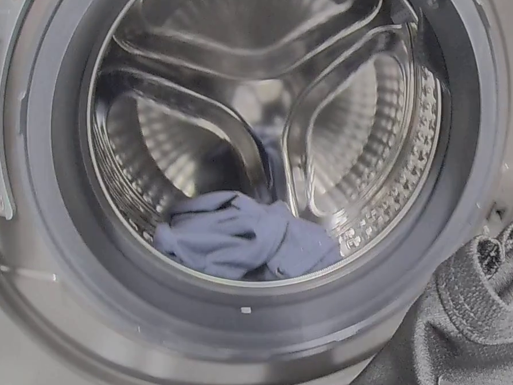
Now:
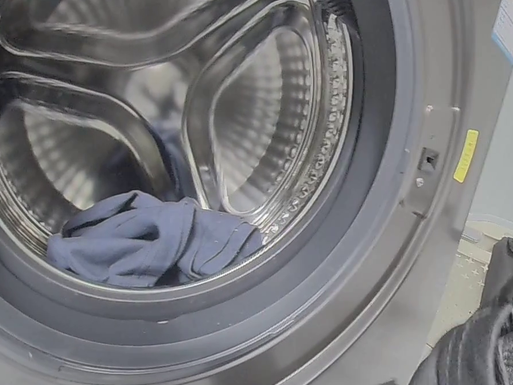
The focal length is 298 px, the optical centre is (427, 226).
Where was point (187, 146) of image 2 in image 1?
[285, 151]
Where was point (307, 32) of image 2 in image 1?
[405, 59]
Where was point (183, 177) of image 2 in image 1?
[277, 176]
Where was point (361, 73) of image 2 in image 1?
[448, 121]
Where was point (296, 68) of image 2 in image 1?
[391, 86]
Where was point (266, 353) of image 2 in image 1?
[328, 351]
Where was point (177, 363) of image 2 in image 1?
[256, 348]
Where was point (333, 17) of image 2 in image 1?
[427, 70]
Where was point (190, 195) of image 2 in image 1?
[282, 196]
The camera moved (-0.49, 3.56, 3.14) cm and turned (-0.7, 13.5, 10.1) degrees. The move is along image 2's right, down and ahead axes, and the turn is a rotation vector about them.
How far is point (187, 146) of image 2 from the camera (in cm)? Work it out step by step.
Match in image 1: (285, 151)
Lens distortion: too large to triangulate
Estimated depth ≈ 31.3 cm
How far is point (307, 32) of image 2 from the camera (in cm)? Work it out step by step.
Match in image 1: (405, 59)
Lens distortion: too large to triangulate
Estimated depth ≈ 39.7 cm
